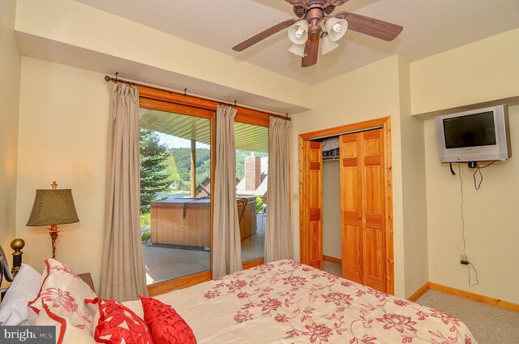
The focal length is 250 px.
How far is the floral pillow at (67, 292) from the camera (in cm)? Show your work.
Edges: (28, 305), (93, 319)
Actual span ≈ 28.8 cm
Span in the image = √((93 − 28)² + (319 − 305)²) = 66 px
Depth = focal length × actual span / span in the image = 250 × 28.8 / 66 = 109.1 cm
